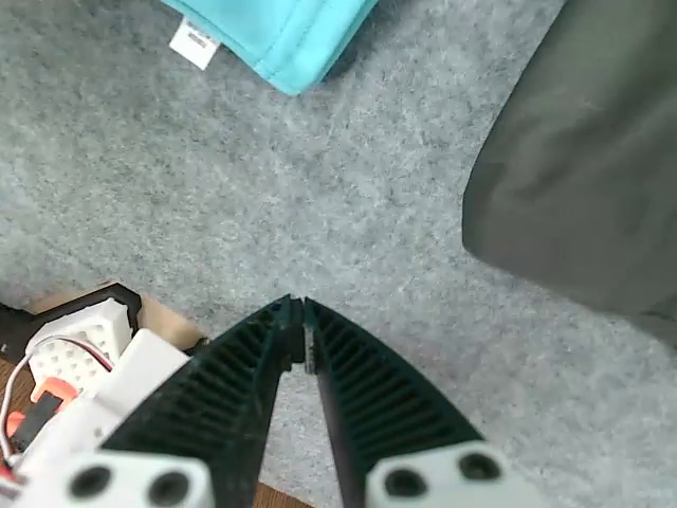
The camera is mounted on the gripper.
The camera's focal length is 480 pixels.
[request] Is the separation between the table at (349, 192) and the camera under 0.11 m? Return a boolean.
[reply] False
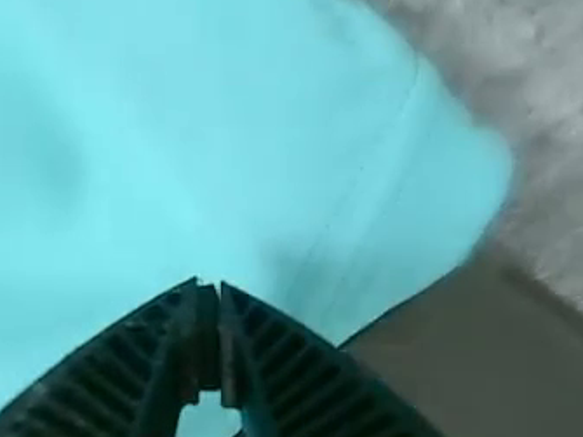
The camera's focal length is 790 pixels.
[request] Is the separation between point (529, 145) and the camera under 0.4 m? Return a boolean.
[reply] True
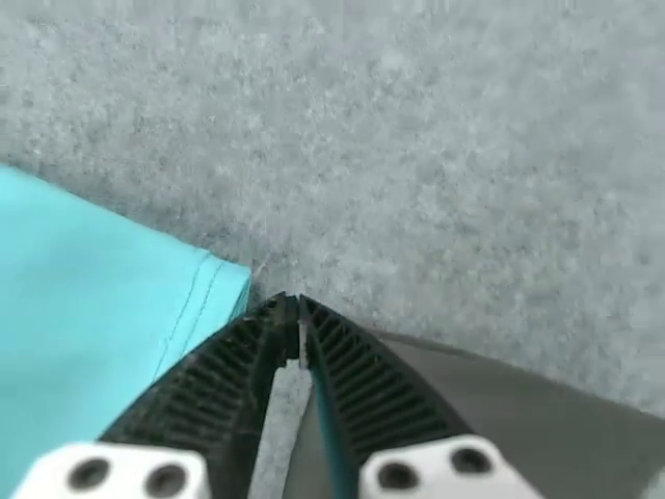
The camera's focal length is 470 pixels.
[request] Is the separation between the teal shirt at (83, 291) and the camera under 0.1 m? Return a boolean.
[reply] False
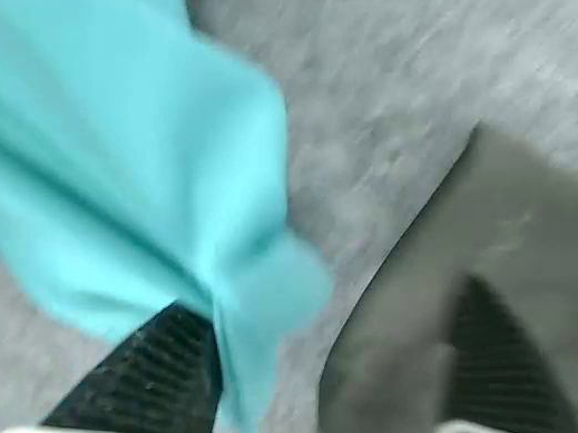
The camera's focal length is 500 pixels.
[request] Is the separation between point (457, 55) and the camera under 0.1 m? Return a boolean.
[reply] False
